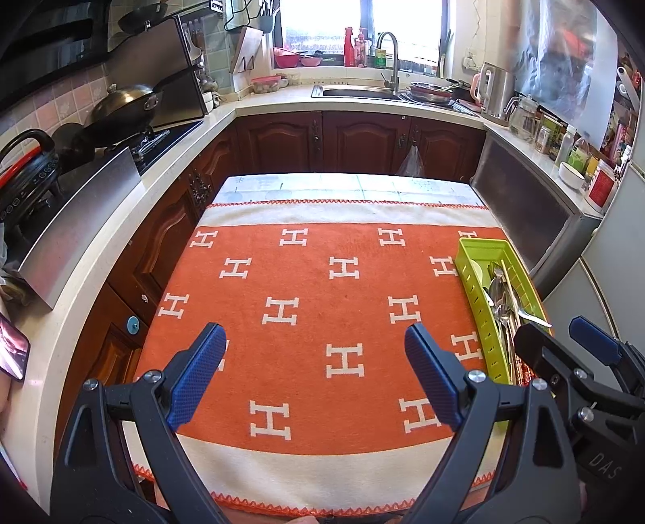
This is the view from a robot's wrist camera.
what depth is point (379,356) at
(in cm) 28.8 centimeters
Point (379,356) to point (226,430), how far in cm? 21.0 centimeters
Give me the depth of point (263,270). (in cm) 39.0 centimeters
In this picture, how far from the camera is point (298,72) in cm? 116.0 centimeters
From where this photo was taken, how far away is point (527,283) in cm? 29.7 centimeters
